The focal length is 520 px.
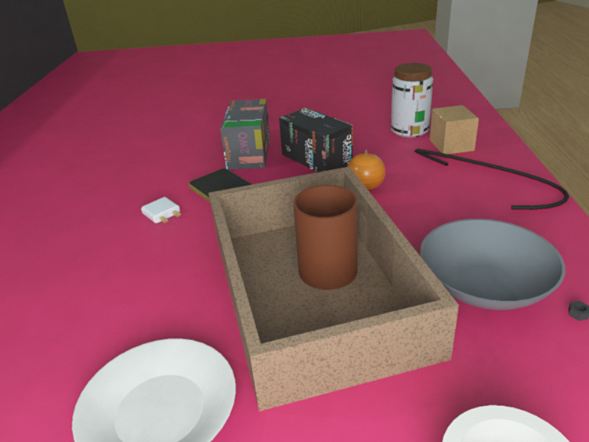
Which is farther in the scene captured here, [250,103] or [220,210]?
[250,103]

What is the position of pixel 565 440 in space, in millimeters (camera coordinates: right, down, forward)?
(206, 167, 396)

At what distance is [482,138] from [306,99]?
41.0cm

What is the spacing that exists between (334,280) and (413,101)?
17.78 inches

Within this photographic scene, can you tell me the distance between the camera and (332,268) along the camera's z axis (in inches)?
23.94

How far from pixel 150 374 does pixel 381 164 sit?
0.456 meters

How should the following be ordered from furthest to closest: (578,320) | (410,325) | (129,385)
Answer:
(578,320) > (129,385) > (410,325)

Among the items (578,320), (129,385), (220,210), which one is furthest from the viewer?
(220,210)

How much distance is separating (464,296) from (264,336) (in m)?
0.219

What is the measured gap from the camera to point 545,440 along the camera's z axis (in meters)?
0.401

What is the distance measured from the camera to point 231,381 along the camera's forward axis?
49.9 centimetres

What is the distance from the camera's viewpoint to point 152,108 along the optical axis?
3.912 ft

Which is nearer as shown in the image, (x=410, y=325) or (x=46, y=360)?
(x=410, y=325)

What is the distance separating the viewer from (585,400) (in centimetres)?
47.9

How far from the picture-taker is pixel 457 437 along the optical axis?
40.5 centimetres

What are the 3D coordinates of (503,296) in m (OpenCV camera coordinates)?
(0.239, 0.087, 0.595)

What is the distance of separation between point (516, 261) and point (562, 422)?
0.219 meters

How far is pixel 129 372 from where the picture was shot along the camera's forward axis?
20.79 inches

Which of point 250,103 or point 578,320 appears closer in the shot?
point 578,320

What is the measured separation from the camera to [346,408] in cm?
48.9

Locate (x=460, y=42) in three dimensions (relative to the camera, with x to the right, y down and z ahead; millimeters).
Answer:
(797, -853, 2472)

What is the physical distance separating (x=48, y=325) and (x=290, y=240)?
12.51 inches

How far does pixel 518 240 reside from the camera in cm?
64.1
